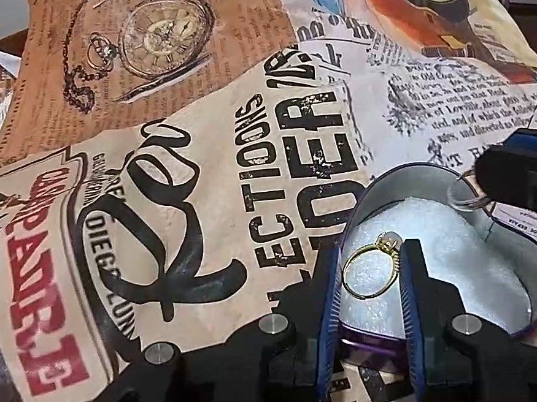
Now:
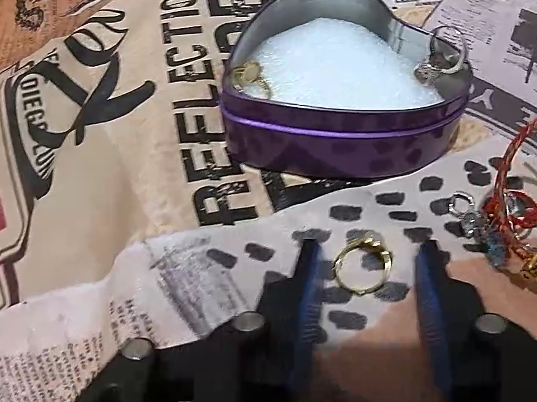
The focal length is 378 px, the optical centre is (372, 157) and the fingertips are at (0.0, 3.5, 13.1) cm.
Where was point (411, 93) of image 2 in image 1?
[507, 298]
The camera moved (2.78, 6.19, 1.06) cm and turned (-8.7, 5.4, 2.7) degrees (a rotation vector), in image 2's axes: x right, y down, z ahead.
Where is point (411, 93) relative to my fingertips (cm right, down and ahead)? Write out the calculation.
Same point in image 1: (507, 298)
Lens distortion: too large to triangulate
Estimated depth: about 14.9 cm
Right of the camera = (x - centre x) * depth / focal length = (411 - 372) * 14.9 / 378 = 1.5 cm
Down from the camera = (y - centre y) * depth / focal length = (93 - 157) * 14.9 / 378 = -2.5 cm
Offset = (right, down, depth) - fingertips = (1.5, -2.5, 14.9) - (0.0, 3.5, 13.1) = (1.5, -6.0, 1.8) cm
Between the fingers? no
